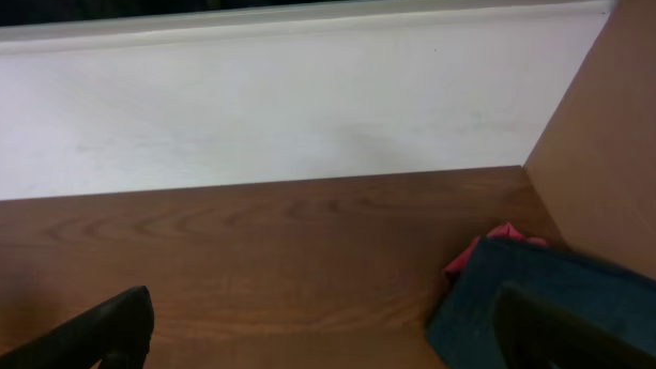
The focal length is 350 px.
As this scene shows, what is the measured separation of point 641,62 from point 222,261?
0.779m

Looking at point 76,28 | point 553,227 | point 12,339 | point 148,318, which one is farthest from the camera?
point 553,227

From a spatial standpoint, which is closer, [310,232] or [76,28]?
[76,28]

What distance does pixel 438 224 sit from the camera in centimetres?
73.8

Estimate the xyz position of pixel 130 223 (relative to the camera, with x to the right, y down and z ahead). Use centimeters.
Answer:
(-44.2, 8.6, 76.1)

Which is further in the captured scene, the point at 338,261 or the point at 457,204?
the point at 457,204

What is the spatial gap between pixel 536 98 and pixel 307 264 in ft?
1.847

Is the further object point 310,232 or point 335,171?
point 335,171

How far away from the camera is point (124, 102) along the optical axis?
63.2 cm

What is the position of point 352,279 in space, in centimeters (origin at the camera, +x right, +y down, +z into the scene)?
(4.6, 18.1, 66.1)

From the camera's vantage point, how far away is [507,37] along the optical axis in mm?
596

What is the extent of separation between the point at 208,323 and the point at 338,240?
0.957 ft

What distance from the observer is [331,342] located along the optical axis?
1.922 ft

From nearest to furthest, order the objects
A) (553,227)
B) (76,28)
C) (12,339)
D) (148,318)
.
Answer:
(148,318)
(76,28)
(12,339)
(553,227)

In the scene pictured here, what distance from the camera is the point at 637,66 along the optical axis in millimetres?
533

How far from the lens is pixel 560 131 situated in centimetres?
71.0

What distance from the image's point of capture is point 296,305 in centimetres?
63.1

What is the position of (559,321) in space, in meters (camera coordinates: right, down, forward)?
(0.050, 0.030, 0.076)

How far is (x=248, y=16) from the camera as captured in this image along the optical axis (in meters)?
0.552

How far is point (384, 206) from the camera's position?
77.1 cm

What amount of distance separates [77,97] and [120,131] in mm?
92

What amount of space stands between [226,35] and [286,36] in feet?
0.316

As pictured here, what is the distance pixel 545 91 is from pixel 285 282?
629mm
